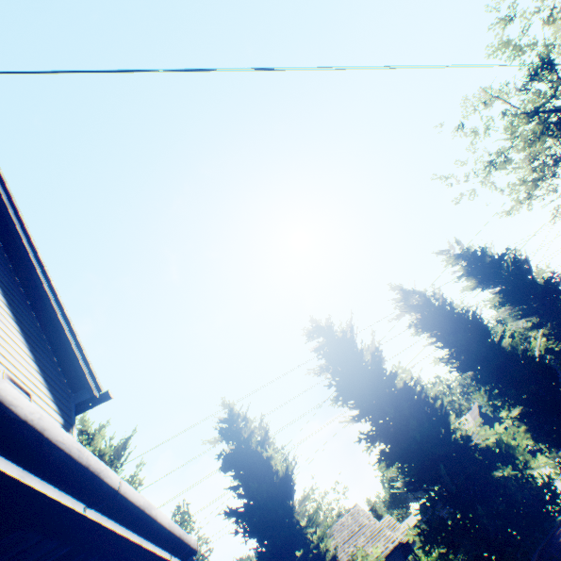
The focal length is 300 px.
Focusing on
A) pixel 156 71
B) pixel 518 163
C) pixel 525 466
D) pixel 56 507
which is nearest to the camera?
pixel 56 507

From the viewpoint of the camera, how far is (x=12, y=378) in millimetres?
4408

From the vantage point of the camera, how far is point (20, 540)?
2514mm

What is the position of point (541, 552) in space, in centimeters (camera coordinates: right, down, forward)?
(553, 574, 635)

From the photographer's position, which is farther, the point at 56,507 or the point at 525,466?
the point at 525,466

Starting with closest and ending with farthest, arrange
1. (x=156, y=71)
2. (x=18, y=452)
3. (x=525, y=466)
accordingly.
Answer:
(x=18, y=452) → (x=156, y=71) → (x=525, y=466)

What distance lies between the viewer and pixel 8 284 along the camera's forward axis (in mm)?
5550

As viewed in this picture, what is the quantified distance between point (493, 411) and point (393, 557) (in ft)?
87.3

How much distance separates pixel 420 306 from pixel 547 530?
985cm

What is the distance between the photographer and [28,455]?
175 cm

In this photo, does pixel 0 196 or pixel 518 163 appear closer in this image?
pixel 0 196

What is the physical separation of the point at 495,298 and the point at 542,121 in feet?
69.4

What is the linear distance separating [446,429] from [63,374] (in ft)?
38.9

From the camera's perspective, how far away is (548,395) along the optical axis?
451 inches

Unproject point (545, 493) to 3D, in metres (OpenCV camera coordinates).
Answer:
(7.49, 6.02, 8.48)

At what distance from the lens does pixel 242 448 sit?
10.5m

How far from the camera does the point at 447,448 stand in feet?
35.5

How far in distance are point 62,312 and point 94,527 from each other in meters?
5.00

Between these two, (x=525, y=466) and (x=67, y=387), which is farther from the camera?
(x=525, y=466)

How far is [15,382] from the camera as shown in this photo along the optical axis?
4436mm

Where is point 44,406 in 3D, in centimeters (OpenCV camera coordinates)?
(-386, 208, 498)

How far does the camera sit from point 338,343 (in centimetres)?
1335

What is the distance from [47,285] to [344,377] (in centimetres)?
1043
